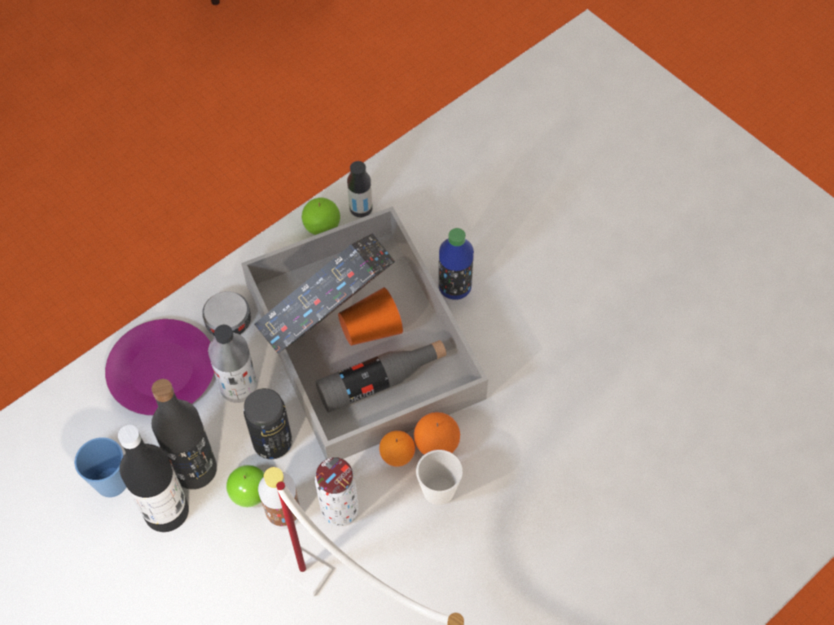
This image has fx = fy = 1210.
(1) Give the depth of the bottle near (151, 482) relative to the camera. (Unit: feet)
Solution: 6.0 feet
(2) Give the depth of the point at (205, 538) relative to the camera. (Unit: feet)
Solution: 6.6 feet
(3) Give the depth of the point at (147, 360) relative to the camera. (Unit: feet)
Solution: 7.1 feet
(4) Give the depth of the point at (59, 13) relative to the camera. (Unit: feet)
Solution: 12.7 feet
(5) Give the depth of the point at (141, 441) relative to the camera. (Unit: feet)
Solution: 5.9 feet
